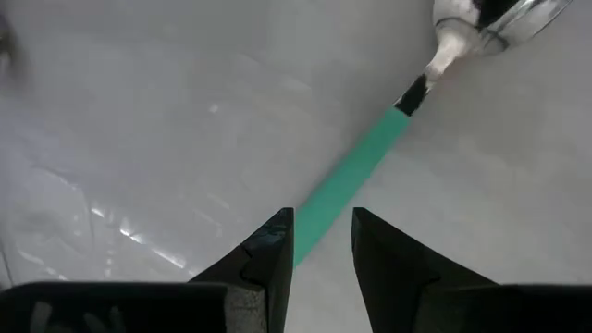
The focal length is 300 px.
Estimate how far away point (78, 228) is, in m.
0.249
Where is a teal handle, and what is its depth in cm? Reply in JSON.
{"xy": [317, 213], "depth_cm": 16.0}
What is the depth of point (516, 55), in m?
0.108
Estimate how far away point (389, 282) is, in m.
0.080
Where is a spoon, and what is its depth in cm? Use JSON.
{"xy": [482, 27], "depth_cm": 10.0}
